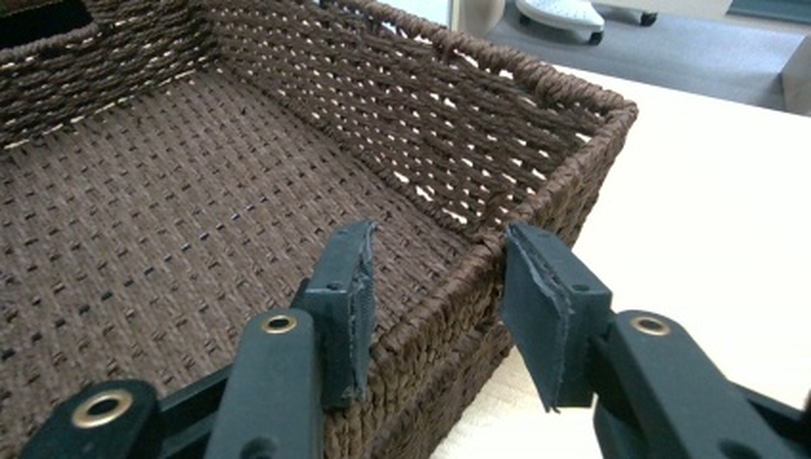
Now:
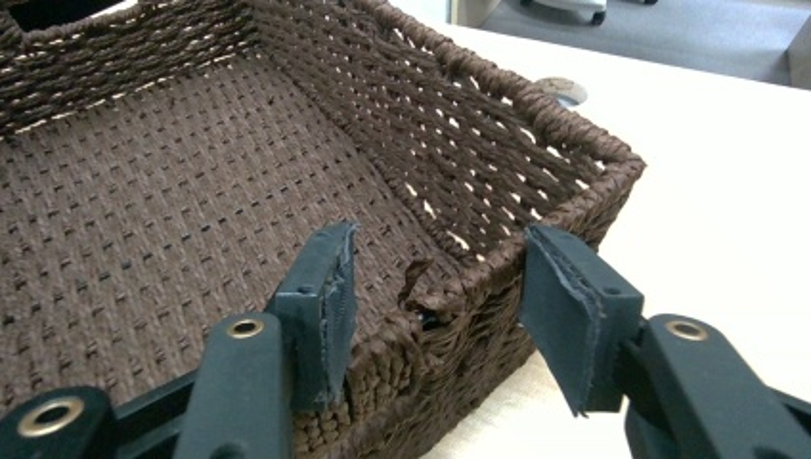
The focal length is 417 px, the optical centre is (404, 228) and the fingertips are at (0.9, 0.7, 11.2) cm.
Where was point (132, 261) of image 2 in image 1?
[134, 277]
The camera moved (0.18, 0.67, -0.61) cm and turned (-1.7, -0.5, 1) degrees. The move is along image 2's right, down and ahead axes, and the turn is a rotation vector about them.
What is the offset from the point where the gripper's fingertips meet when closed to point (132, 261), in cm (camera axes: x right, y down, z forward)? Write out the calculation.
Same point in image 1: (134, 277)
Lens distortion: small, but the point shifts too little to triangulate reliably
Estimated depth ≈ 24.6 cm
Right of the camera ≈ -16.2 cm
Down from the camera ≈ 1.9 cm
Offset = (right, down, depth) - fingertips = (-16.2, 1.9, 24.6) - (0.9, 0.7, 11.2) = (-17.1, 1.2, 13.4) cm
Between the fingers? no
